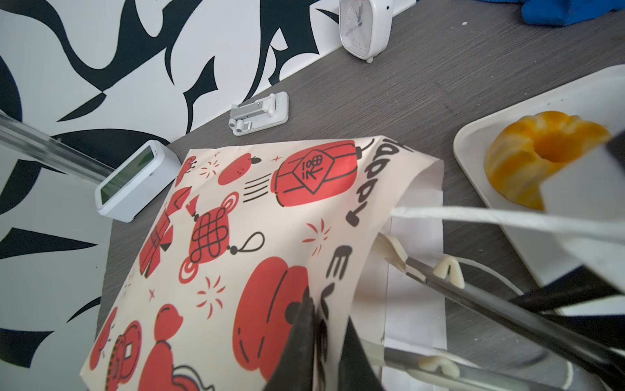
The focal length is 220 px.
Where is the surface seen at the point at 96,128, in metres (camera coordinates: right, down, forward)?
(-0.440, -0.107, 0.428)

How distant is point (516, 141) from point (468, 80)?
0.14 m

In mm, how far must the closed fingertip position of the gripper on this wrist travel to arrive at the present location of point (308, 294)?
8

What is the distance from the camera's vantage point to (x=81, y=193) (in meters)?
0.45

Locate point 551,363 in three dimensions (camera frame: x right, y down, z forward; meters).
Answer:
(0.190, 0.136, 0.179)

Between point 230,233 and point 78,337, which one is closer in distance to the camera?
point 230,233

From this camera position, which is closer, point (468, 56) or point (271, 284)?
point (271, 284)

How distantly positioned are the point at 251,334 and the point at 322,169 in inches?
3.90

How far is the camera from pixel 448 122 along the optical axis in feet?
0.96

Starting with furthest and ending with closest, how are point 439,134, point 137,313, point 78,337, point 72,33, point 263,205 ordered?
1. point 78,337
2. point 72,33
3. point 439,134
4. point 137,313
5. point 263,205

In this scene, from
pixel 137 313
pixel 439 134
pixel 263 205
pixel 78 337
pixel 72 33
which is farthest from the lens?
pixel 78 337

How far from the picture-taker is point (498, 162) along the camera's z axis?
0.22 m

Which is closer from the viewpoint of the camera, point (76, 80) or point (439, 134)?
point (439, 134)

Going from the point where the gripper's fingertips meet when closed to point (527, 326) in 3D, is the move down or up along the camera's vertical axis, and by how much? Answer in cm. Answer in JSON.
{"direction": "down", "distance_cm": 2.5}

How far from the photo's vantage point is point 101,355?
196mm

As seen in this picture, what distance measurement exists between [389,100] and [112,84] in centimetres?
47.6

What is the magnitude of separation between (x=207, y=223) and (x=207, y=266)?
0.04 meters

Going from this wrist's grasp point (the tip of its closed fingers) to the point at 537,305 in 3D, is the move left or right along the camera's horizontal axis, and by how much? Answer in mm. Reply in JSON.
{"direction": "right", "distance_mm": 130}

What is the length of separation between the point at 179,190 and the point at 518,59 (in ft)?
1.54

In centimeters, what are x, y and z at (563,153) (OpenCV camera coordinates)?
(22.6, -2.9, 20.3)

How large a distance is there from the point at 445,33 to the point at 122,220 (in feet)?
2.07

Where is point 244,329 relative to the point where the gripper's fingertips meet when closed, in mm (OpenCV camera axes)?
(-42, 25, 30)

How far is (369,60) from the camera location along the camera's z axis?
377 mm

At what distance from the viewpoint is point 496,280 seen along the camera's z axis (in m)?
0.21

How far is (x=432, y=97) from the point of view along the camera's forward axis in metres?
0.32

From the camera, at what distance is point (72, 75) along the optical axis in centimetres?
35.6

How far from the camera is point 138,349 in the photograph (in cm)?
16.9
